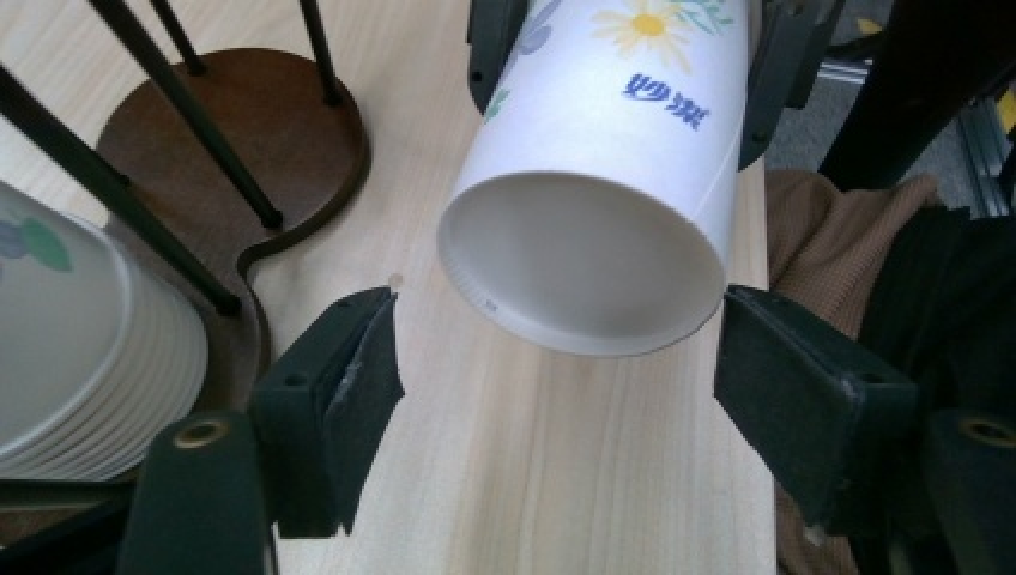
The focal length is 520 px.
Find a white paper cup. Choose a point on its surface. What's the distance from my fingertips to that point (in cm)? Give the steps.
Where the fingertips would meet: at (552, 322), depth ≈ 11.4 cm
White paper cup: at (583, 231), depth ≈ 9.0 cm
Forward = object depth − fingertip depth = 9.0 − 11.4 = -2.4 cm
Right of the fingertips ≈ 0.3 cm
Down from the fingertips ≈ -1.7 cm
Total distance = √(forward² + right² + down²) = √((-2.4)² + 0.3² + (-1.7)²) = 3.0 cm
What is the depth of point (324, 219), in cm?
21.1
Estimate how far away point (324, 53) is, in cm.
20.5
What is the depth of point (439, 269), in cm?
21.0
